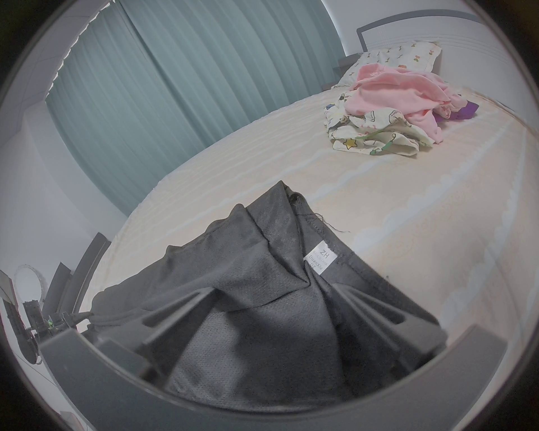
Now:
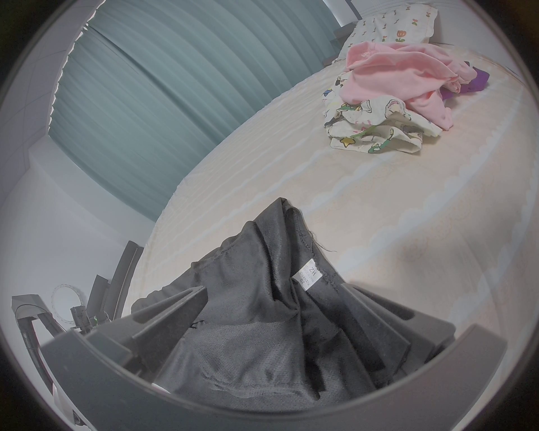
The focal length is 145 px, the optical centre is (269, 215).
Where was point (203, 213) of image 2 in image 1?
[187, 204]
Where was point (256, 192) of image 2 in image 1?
[252, 183]
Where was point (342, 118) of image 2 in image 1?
[348, 122]
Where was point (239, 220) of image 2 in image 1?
[230, 208]
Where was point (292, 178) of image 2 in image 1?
[294, 171]
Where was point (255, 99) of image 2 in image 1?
[252, 111]
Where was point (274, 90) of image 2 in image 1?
[273, 106]
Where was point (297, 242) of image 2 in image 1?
[302, 225]
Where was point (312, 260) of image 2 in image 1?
[323, 242]
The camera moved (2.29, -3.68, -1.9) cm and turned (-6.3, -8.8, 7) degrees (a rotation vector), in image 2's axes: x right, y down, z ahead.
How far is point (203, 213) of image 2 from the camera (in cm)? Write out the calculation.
Match in image 1: (187, 204)
Lens distortion: too large to triangulate
Estimated depth ≈ 36.0 cm
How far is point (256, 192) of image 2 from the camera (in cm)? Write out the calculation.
Match in image 1: (252, 183)
Lens distortion: small
Without the rotation = (252, 183) rotated by (6.3, 8.8, -7) degrees = (269, 167)
Parallax in y = 167 - 192 = -25 px
Pixels from centre = 167 - 215 = -48 px
Depth = (focal length × move down - pixels from centre × move ahead) / parallax = (145 × (-3.68) - (-48) × (-1.9)) / (-25) = (-533.6 - 91.2) / (-25) = -624.8 / (-25) = 25.0 cm
